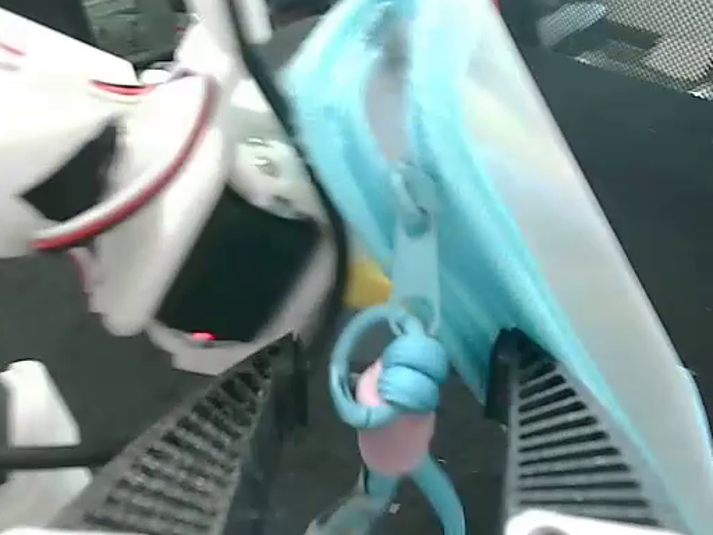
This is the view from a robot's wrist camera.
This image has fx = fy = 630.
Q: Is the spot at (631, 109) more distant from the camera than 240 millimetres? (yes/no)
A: yes
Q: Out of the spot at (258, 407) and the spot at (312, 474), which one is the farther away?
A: the spot at (312, 474)
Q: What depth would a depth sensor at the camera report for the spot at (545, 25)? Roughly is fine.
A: 566 millimetres
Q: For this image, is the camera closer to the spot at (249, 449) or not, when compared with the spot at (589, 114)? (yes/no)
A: yes
